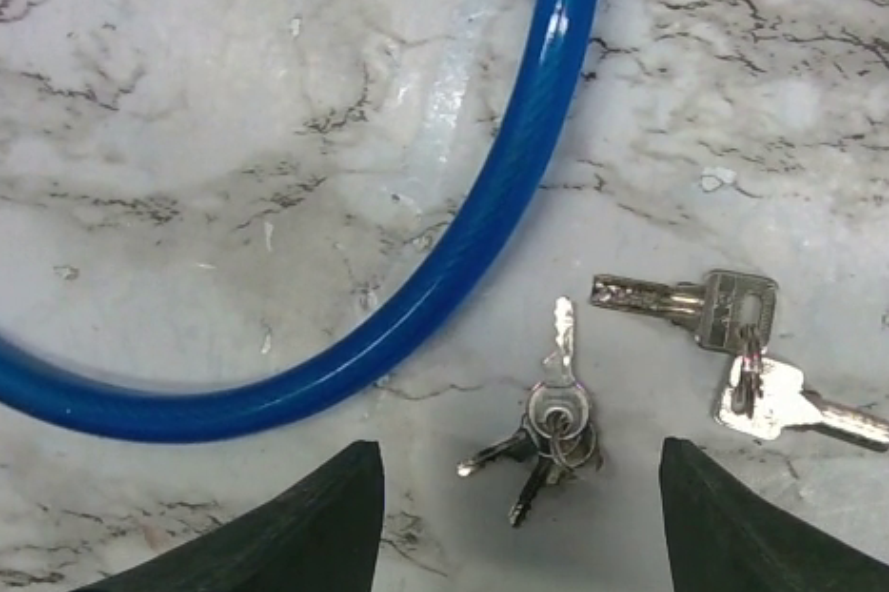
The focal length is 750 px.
does the gripper's pointing line pass within 3 cm of the key at (785, 404) No
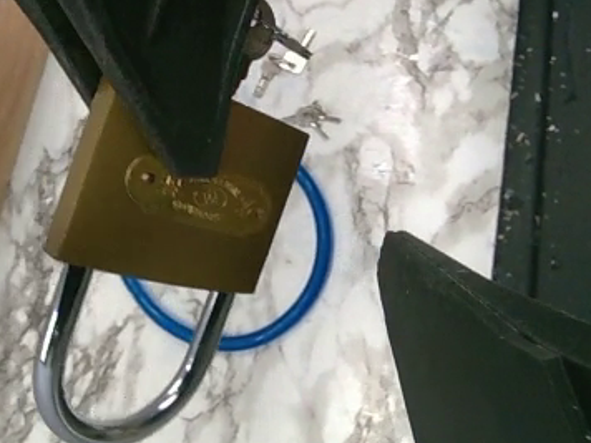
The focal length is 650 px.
does the gripper's pointing line pass within 2.3 cm of the brass padlock at (130, 218) Yes
